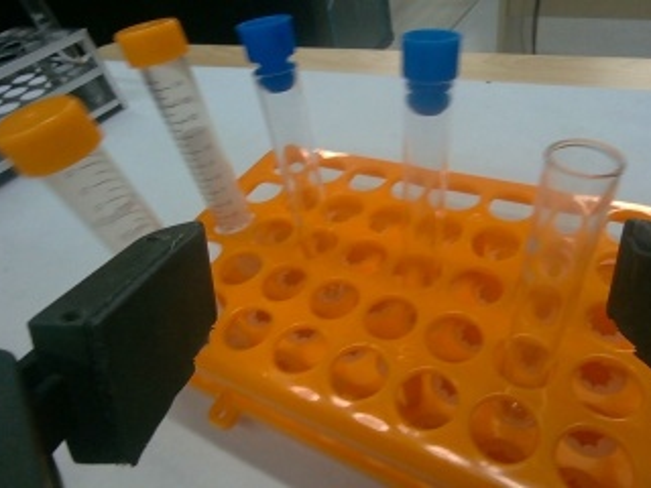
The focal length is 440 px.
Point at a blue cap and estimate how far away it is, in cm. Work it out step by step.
Position in the image: (265, 33)
Edges: (248, 59), (294, 49)
Size in the image = √((294 - 248)² + (59 - 49)²) = 47 px
Actual size ≈ 1.4 cm
Distance from the camera = focal length · actual size / size in the image = 440 · 1.4 / 47 = 13.1 cm
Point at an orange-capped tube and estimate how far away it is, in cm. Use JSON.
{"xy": [45, 137], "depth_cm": 10.2}
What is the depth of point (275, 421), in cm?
15.8
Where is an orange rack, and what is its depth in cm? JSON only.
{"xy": [352, 350], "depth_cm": 14.1}
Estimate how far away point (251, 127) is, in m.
0.363
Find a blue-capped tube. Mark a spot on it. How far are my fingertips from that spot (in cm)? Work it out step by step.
Where the fingertips would meet: at (414, 269), depth ≈ 11.2 cm
Blue-capped tube: at (430, 45), depth ≈ 11.3 cm
Ahead = object depth - fingertip depth = 11.3 - 11.2 = 0.1 cm
Right of the fingertips ≈ 0.4 cm
Down from the fingertips ≈ -5.7 cm
Straight-line distance = √(ahead² + right² + down²) = √(0.1² + 0.4² + (-5.7)²) = 5.7 cm
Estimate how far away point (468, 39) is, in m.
2.195
